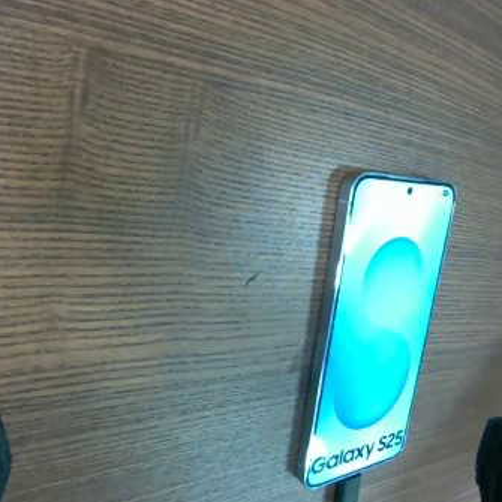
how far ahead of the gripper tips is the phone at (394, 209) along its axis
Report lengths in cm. ~12.6 cm
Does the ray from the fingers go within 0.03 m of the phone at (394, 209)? no
